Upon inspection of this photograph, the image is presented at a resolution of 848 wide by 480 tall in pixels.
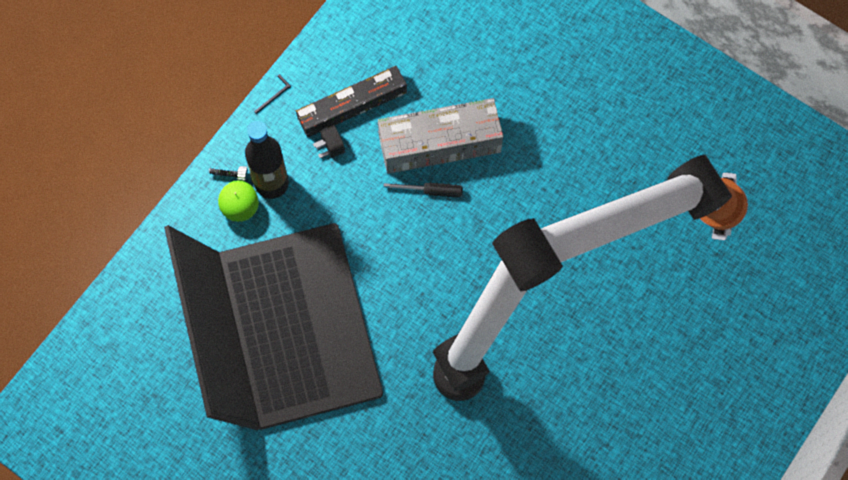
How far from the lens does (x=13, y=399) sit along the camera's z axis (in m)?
2.210

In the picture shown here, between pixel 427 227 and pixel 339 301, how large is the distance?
199mm

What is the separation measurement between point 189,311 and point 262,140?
0.289 m

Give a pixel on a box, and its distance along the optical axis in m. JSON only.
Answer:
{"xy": [351, 101], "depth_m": 2.340}

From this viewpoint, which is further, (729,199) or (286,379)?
(286,379)

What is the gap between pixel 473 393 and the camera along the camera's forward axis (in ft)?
7.174

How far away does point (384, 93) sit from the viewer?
7.696ft

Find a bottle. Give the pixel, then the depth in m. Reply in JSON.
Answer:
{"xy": [265, 162], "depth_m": 2.179}

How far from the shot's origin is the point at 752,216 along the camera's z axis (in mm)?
2319

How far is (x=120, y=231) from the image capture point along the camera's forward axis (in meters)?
3.051

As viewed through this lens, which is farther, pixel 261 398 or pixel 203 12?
pixel 203 12

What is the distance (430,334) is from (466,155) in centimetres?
31.8

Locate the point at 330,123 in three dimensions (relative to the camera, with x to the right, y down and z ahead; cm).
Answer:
(-16.1, -20.1, 234.9)

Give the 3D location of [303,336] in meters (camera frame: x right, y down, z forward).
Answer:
(-0.198, 0.159, 2.234)

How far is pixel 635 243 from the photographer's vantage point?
7.554 ft

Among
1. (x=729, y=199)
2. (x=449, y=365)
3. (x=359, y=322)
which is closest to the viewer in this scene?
(x=729, y=199)

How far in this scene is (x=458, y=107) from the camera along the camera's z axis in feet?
7.556

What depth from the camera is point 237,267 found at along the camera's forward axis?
89.36 inches

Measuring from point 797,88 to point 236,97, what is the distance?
4.415 feet
